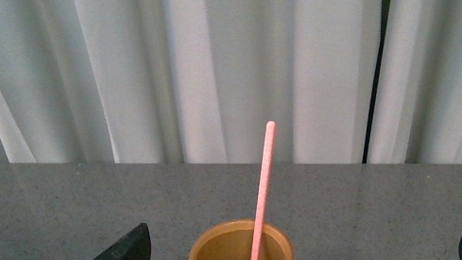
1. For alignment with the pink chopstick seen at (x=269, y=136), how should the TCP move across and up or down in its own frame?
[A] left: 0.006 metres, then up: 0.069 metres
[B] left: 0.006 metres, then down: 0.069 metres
B
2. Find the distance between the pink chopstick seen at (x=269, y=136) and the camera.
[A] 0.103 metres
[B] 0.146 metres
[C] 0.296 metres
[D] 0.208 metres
C
